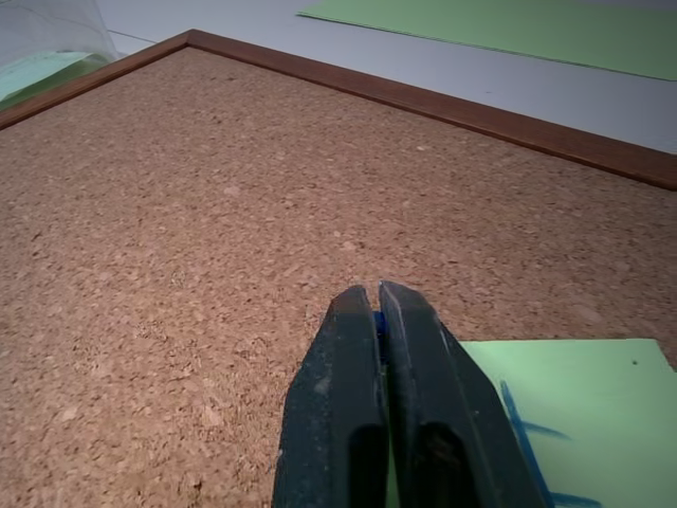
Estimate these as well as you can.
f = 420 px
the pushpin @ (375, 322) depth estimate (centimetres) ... 8.3
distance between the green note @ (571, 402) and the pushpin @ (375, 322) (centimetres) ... 4.9
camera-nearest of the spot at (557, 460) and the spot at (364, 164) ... spot at (557, 460)
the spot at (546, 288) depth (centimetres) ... 11.3
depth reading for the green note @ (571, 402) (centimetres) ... 9.1
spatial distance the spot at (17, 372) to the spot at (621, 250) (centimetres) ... 17.0
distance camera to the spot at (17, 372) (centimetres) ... 10.9
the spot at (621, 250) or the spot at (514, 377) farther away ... spot at (621, 250)
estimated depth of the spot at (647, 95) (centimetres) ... 19.9
